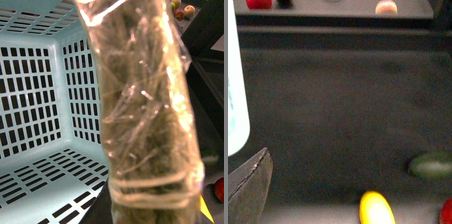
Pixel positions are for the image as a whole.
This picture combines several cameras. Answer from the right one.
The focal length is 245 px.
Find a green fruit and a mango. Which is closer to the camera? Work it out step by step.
Green fruit: at (432, 164), depth ≈ 46.8 cm
Mango: at (376, 218), depth ≈ 39.9 cm
Depths: 39.9 < 46.8
Closer to the camera: mango
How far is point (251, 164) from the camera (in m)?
0.09
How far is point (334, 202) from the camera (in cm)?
46.7
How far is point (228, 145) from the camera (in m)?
0.30
